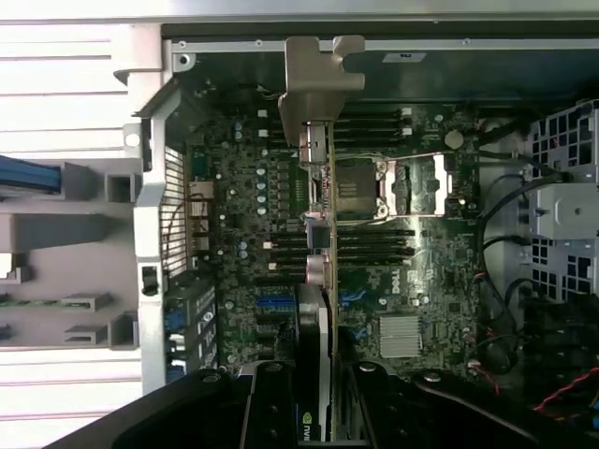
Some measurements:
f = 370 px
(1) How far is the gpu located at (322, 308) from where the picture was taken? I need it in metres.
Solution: 0.136 metres, roughly.
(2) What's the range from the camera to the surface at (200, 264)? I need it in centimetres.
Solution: That's 38.0 centimetres.
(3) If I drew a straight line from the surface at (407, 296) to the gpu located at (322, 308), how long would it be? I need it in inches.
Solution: 11.4 inches
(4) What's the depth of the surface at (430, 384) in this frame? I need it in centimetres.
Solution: It's roughly 9.6 centimetres from the lens.
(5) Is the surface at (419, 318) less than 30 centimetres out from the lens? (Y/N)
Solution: N
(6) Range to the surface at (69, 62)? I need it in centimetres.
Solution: 39.9 centimetres.
